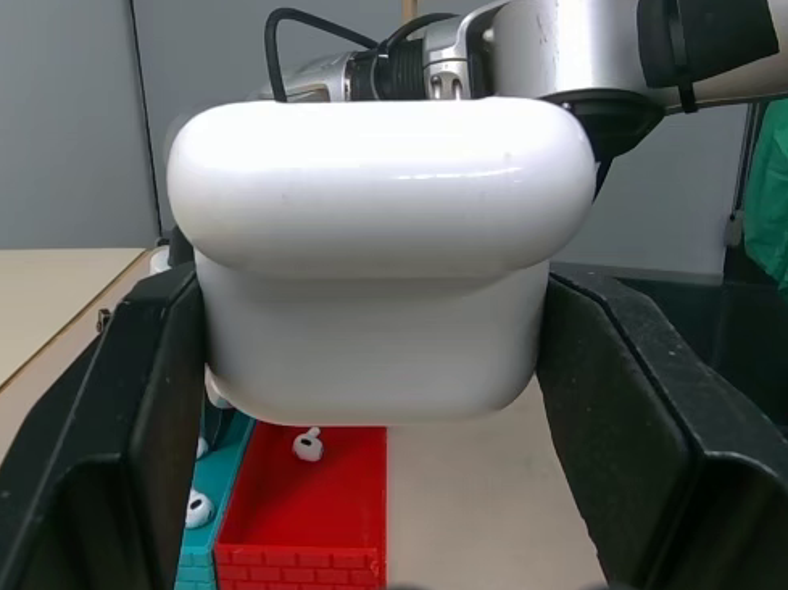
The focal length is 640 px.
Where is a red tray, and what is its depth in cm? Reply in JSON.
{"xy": [327, 560], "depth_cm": 25.4}
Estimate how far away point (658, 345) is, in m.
0.069
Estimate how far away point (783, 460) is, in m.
0.057
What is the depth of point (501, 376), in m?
0.089
